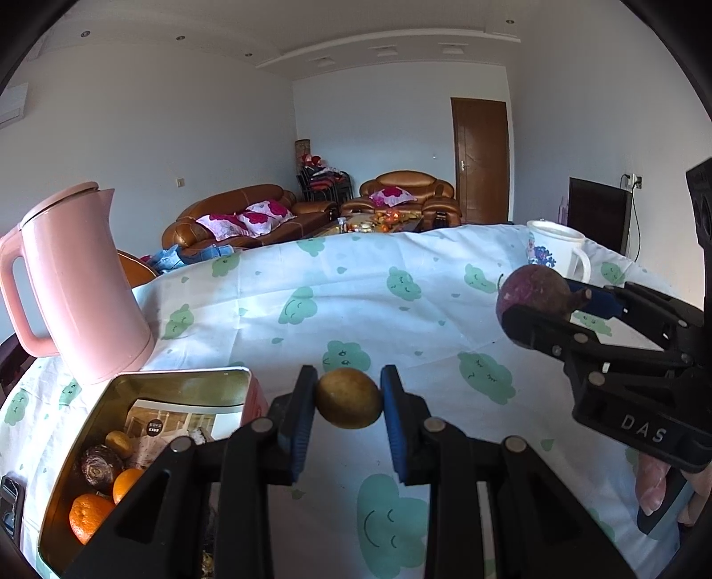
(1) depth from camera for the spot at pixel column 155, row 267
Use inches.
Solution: Around 43.3 in.
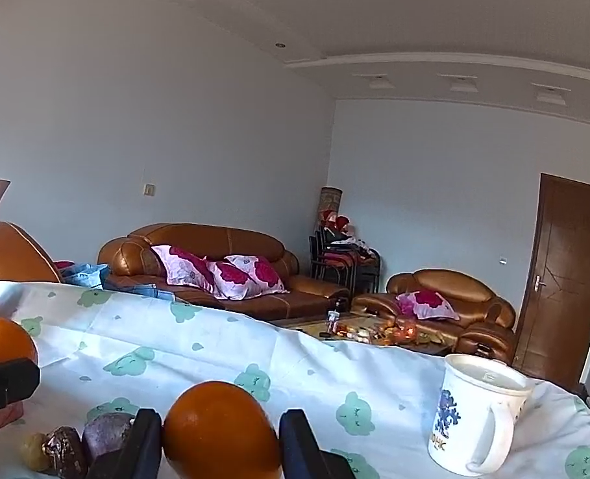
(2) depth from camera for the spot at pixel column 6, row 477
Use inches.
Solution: Around 6.9 in.
